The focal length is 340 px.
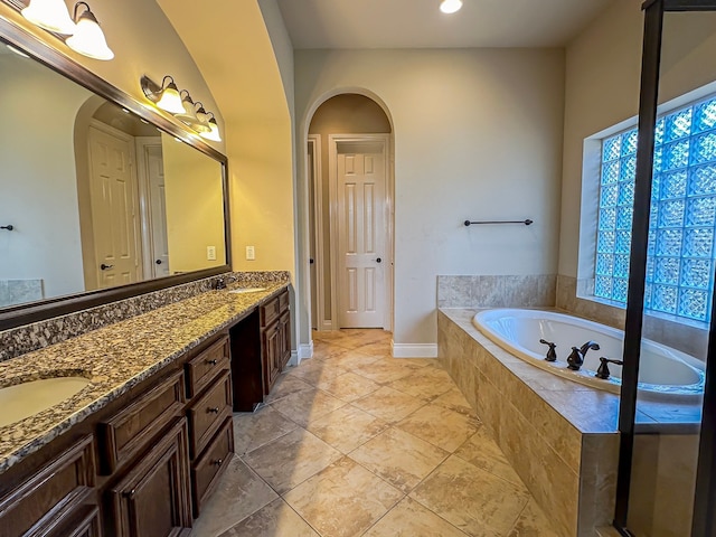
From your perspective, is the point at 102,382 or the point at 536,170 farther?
the point at 536,170

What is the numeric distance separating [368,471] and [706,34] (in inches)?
90.3

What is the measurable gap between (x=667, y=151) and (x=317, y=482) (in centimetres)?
205

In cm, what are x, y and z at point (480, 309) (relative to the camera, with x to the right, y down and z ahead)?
(114, 38, 316)

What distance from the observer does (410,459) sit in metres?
1.79

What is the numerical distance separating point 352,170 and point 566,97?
7.47ft

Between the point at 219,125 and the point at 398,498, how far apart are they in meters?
2.89

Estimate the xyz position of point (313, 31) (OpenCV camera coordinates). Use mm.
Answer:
(-364, -1947, 2783)

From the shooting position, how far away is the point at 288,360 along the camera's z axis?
301 cm

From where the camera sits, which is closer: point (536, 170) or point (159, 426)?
point (159, 426)

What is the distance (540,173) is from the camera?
10.3ft

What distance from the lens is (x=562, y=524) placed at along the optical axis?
1328 mm

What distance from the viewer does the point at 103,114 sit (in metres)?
1.53

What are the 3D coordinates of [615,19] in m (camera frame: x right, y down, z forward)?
(1.88, -1.81, 2.46)

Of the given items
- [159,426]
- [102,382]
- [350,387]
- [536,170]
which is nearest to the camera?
[102,382]

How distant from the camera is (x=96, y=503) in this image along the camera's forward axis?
2.69ft

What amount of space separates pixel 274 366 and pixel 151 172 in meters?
1.53

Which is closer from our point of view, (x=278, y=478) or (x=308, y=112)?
(x=278, y=478)

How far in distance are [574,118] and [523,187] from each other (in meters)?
0.69

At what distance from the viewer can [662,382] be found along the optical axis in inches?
47.7

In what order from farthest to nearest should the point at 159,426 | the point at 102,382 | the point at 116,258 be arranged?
the point at 116,258
the point at 159,426
the point at 102,382

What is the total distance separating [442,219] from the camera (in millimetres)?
3195

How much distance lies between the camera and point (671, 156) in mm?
1346
